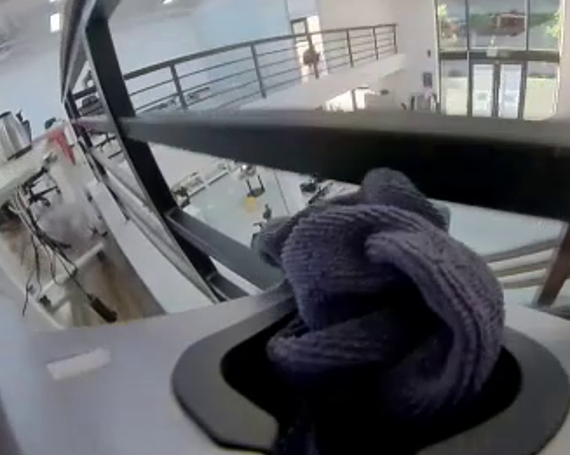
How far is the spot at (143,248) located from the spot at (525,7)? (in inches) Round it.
250 inches

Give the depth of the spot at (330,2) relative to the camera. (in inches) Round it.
127 inches

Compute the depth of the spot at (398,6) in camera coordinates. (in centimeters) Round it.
401 centimeters

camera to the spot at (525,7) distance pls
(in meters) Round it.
2.35 meters

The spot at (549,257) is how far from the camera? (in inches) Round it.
41 inches

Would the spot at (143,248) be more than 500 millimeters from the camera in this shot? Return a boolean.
true

